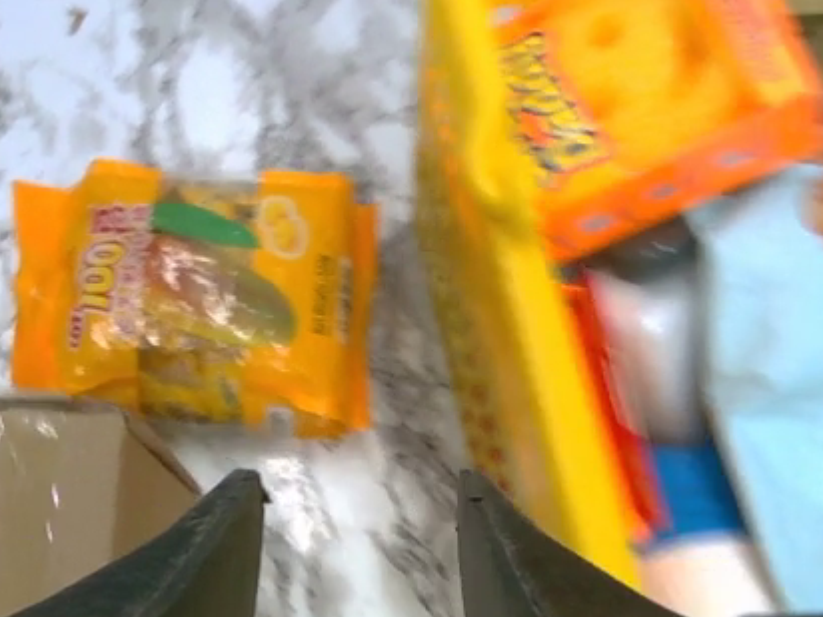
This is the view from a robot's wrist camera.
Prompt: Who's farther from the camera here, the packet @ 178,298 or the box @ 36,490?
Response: The packet.

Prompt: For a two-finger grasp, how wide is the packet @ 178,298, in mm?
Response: 120 millimeters.

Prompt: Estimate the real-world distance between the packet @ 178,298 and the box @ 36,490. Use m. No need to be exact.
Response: 0.15 meters.

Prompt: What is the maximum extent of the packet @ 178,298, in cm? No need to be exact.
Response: 18 centimeters.

